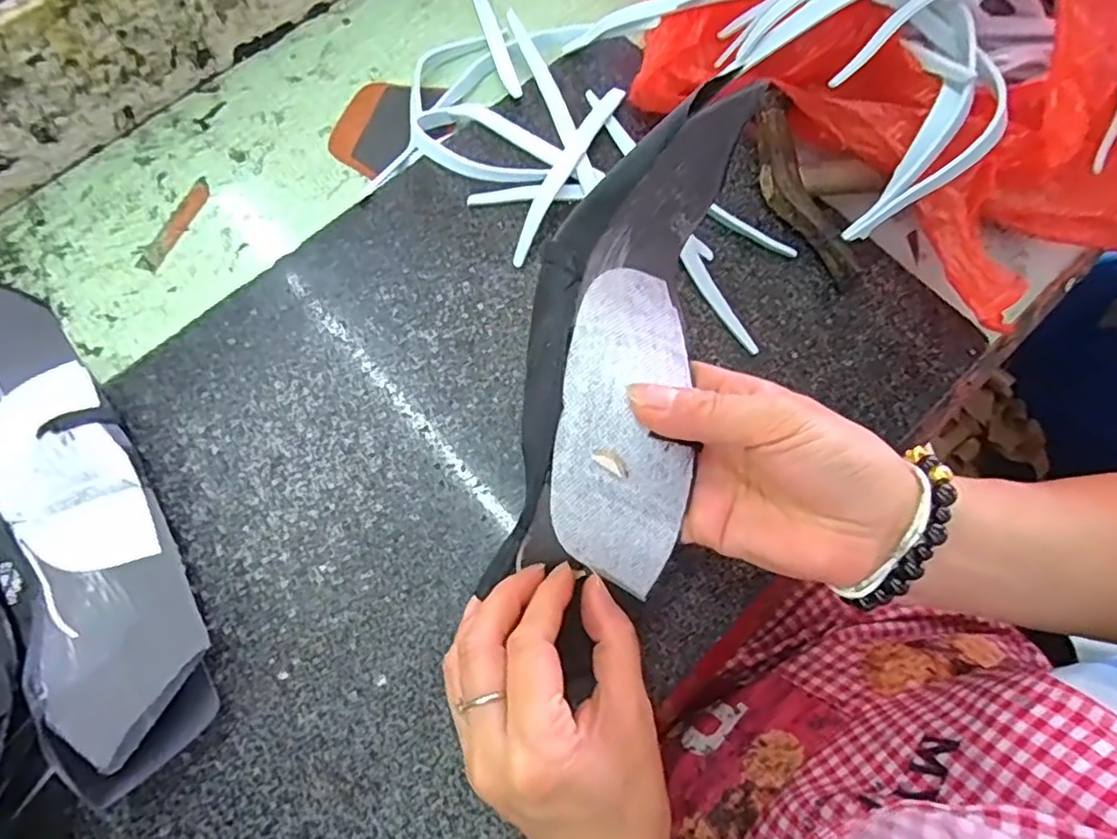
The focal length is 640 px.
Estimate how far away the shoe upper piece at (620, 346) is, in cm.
27.8
